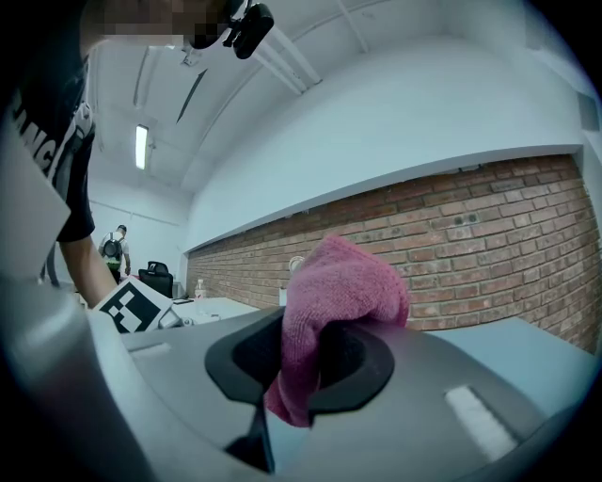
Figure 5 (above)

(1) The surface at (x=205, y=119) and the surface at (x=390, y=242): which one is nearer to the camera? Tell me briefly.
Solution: Should be the surface at (x=390, y=242).
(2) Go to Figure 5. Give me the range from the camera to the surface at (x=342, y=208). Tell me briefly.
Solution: About 76.7 cm from the camera.
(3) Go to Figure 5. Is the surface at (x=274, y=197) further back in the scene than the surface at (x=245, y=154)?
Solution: no
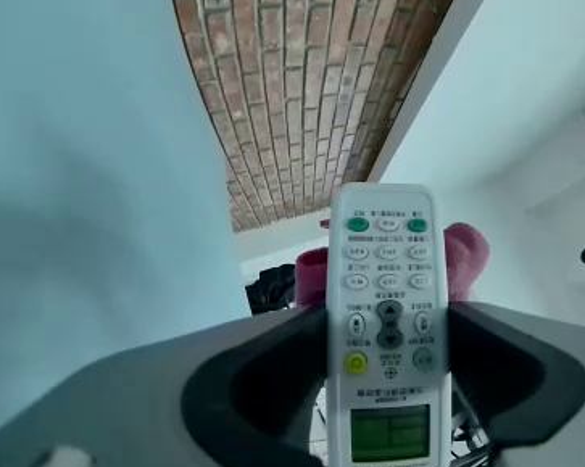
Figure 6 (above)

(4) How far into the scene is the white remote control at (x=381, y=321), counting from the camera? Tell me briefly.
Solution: About 8.5 cm from the camera.
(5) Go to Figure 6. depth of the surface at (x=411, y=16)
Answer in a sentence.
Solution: That's 43.4 cm.
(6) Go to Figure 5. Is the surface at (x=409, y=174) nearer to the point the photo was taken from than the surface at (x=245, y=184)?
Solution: yes
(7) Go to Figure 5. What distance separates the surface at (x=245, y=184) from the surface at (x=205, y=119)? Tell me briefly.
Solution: Somewhere around 173.0 cm.
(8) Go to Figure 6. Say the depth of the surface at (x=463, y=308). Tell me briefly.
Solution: About 7.3 cm from the camera.
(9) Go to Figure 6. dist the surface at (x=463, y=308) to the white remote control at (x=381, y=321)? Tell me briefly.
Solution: About 3.0 cm apart.
